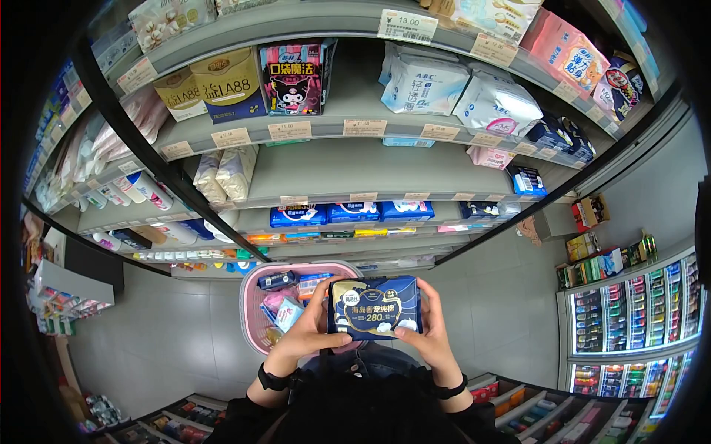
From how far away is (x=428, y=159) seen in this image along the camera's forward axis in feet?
1.70

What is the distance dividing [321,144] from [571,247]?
2581 mm

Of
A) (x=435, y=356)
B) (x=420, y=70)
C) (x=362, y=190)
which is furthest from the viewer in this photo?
(x=362, y=190)

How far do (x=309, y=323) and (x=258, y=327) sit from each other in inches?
19.34

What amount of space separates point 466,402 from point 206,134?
656 mm

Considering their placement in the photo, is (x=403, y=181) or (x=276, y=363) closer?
(x=276, y=363)

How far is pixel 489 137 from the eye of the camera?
29.7cm

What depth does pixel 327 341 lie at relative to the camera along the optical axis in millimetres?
287

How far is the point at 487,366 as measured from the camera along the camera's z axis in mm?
1332

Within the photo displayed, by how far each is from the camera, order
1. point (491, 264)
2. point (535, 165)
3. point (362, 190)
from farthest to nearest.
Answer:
point (491, 264), point (535, 165), point (362, 190)

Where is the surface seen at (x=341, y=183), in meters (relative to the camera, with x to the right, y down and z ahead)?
(-0.055, -0.100, 0.458)

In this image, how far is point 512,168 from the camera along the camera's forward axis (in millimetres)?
532

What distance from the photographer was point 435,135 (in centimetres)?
29.8

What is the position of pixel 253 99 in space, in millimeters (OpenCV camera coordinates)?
(-147, -171, 230)

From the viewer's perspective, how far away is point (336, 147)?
1.637ft

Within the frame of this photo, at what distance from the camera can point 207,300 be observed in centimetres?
120.2

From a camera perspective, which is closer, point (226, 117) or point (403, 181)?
point (226, 117)

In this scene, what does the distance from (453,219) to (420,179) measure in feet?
0.78

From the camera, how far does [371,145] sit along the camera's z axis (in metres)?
0.52

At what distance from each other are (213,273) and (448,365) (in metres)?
1.38

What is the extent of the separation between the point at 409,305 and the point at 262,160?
0.43 m

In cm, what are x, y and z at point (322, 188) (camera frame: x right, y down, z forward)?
(-9.1, -8.9, 44.9)
